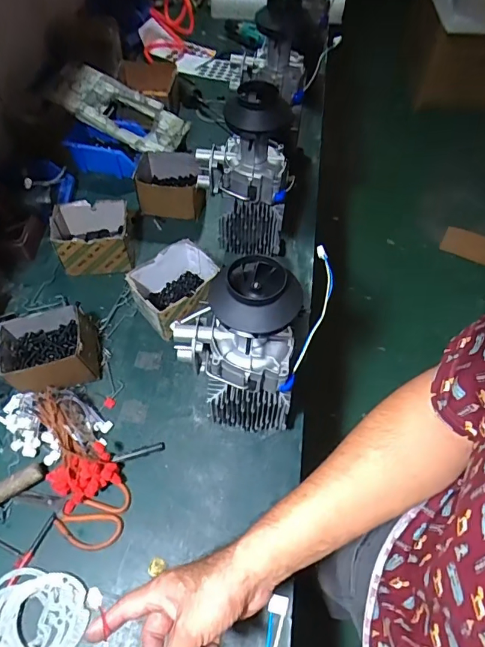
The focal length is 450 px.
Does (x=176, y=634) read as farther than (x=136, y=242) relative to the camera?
No

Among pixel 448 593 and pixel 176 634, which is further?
pixel 176 634

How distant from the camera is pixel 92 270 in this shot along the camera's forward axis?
899mm

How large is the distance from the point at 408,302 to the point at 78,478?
165.0cm

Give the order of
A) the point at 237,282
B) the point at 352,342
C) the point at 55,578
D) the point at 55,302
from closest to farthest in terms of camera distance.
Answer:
the point at 237,282 → the point at 55,578 → the point at 55,302 → the point at 352,342

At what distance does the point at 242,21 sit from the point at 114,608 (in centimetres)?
124.6

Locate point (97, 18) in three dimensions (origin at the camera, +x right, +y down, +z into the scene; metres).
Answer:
(-0.348, -0.731, 1.089)

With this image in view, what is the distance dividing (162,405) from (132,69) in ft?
2.728

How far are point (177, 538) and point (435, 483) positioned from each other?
0.427m

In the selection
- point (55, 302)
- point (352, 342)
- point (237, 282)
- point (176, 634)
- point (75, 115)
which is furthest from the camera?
point (352, 342)

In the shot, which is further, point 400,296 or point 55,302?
point 400,296

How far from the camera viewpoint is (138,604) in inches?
16.47

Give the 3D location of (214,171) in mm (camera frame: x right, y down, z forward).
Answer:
(-48, -263, 785)

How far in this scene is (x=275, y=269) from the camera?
523 millimetres

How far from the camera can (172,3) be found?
1.225 meters

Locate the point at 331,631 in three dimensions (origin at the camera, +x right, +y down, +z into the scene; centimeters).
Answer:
(22.8, 79.2, 116.8)

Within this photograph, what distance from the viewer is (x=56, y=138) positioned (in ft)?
3.536

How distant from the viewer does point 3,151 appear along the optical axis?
99.7cm

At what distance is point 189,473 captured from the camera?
72.6 centimetres

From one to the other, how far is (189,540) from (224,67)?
3.713 feet

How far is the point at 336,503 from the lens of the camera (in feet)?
1.294

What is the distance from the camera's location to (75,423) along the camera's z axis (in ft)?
2.404

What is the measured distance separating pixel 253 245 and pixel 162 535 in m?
0.536
